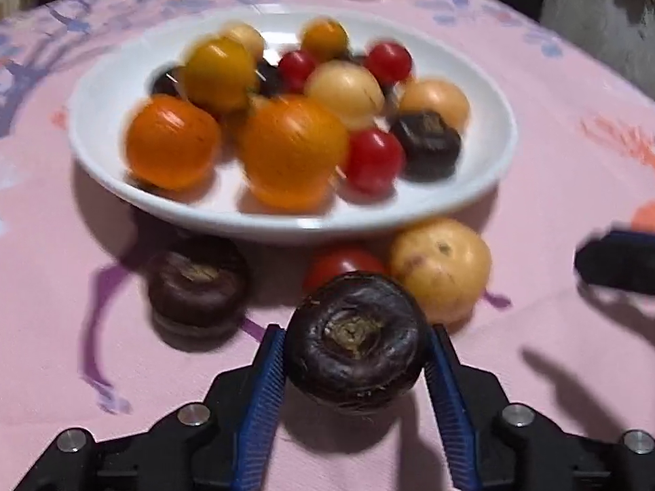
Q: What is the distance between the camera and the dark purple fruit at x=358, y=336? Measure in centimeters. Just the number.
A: 11.2
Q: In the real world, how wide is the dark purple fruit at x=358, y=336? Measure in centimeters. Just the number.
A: 3.9
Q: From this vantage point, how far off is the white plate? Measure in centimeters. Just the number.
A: 21.4
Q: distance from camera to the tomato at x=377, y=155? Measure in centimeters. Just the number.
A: 18.0
